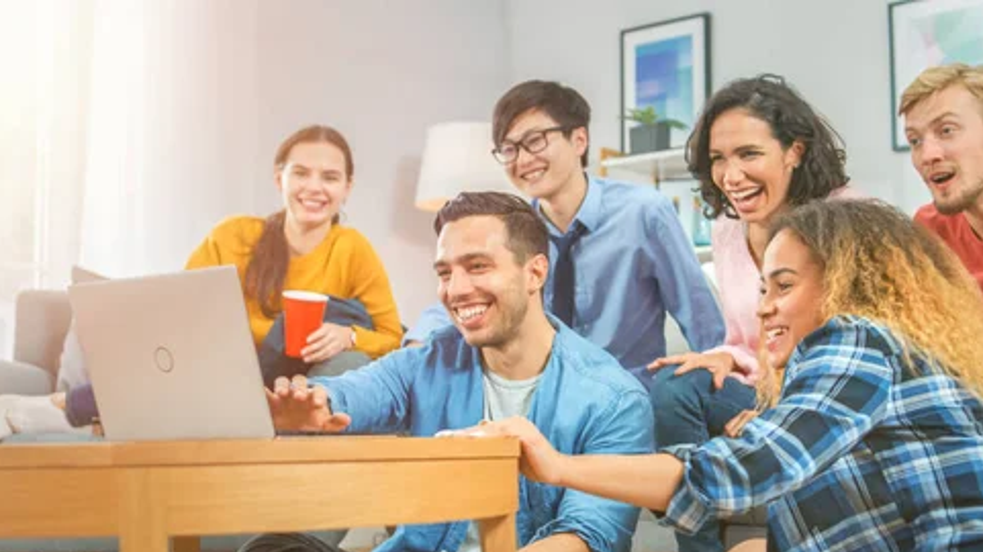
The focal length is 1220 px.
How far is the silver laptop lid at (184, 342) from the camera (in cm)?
124.1
